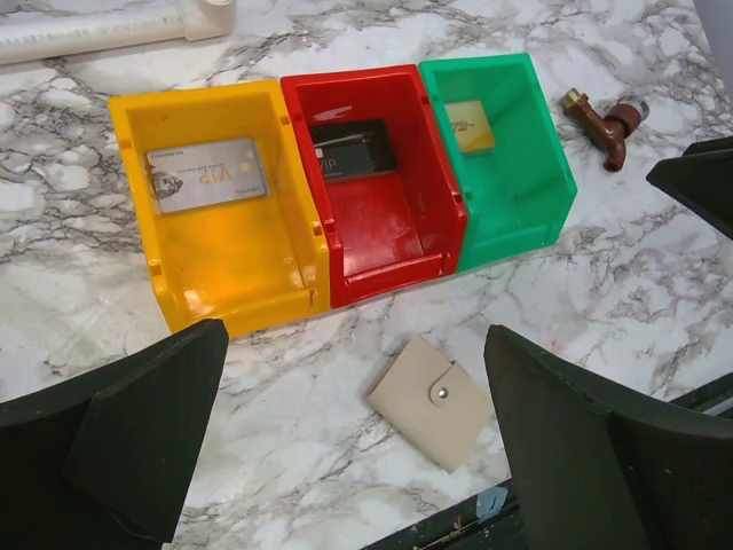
Prompt: What's the distance to the surface at (290,245) from the camera position in cm? A rough figure will do.
Response: About 40 centimetres.

Prompt: Is there a black card in view? (Y/N)
Response: Y.

Prompt: Give the pixel coordinates of a yellow tray.
Response: (218,287)

Prompt: distance camera the surface at (359,204)
Report lengths in cm. A rough figure will do.
Response: About 42 centimetres.

